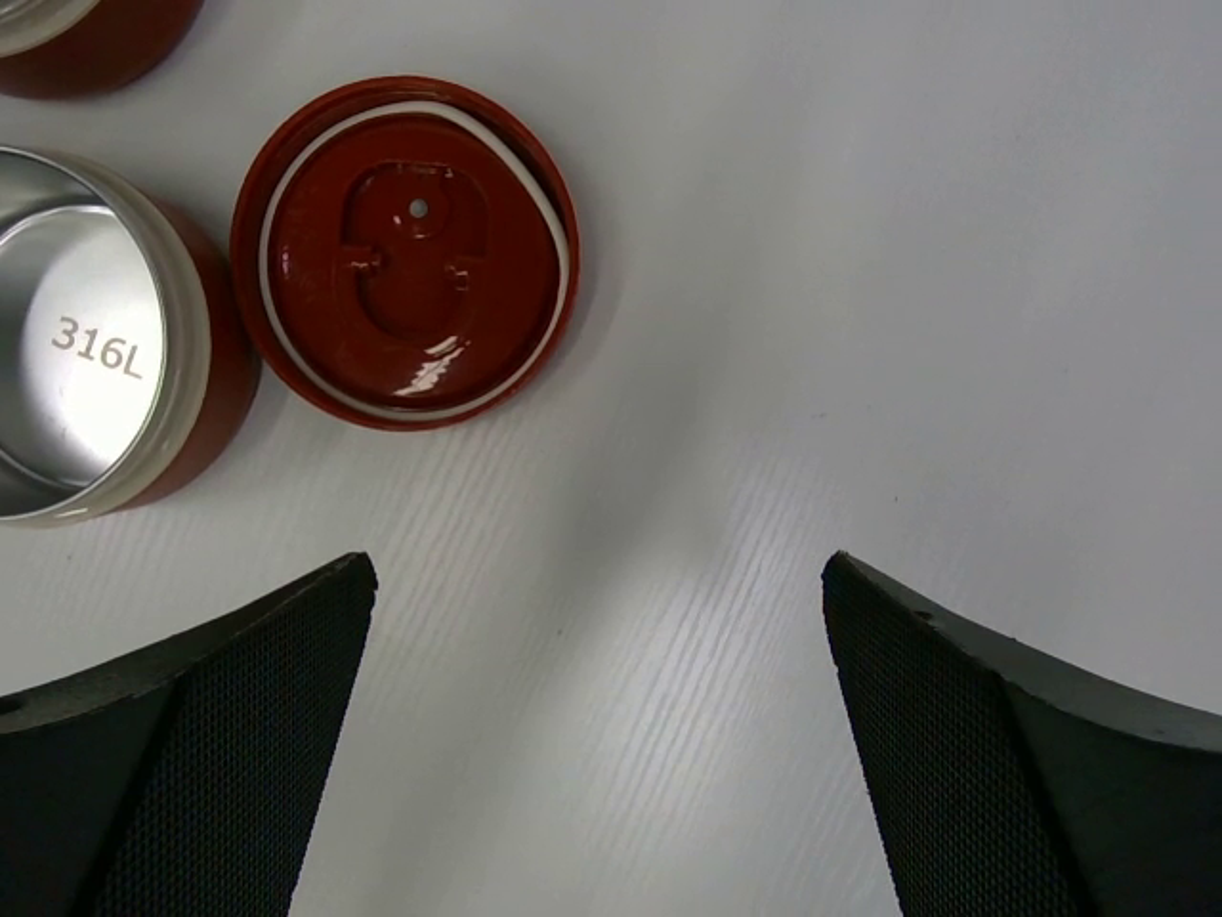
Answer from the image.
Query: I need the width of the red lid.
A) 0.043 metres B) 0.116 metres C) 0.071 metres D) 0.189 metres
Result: B
